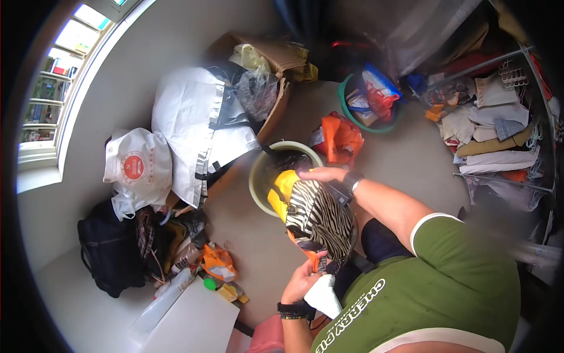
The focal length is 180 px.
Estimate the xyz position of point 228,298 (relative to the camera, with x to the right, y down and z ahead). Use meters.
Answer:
(-0.472, 0.826, 1.055)

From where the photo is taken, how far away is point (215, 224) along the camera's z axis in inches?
46.13

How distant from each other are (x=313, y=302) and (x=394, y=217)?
0.809 feet

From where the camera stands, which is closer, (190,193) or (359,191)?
(359,191)

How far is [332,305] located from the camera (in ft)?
0.940

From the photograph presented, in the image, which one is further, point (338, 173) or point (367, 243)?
point (367, 243)

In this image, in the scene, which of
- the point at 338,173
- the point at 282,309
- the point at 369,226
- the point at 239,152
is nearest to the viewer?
the point at 282,309

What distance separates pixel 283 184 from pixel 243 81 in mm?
412

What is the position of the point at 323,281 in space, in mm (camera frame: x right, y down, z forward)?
(60, 202, 334)

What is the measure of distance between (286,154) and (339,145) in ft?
1.040

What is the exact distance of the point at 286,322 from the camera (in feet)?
1.065

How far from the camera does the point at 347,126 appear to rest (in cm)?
92.4

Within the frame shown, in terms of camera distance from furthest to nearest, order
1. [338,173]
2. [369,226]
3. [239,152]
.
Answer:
[369,226] → [239,152] → [338,173]

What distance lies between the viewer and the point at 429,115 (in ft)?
2.867

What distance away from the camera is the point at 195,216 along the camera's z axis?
111.8cm

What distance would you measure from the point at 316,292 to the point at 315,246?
0.400ft

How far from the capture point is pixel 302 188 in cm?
49.8

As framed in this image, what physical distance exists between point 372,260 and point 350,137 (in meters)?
0.681

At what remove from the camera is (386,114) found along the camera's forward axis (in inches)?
32.06

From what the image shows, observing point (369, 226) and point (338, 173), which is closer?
point (338, 173)

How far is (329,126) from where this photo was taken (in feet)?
2.800

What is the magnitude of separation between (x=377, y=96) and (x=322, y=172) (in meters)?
0.644

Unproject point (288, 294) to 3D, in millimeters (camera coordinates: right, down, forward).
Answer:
(-12, 247, 351)
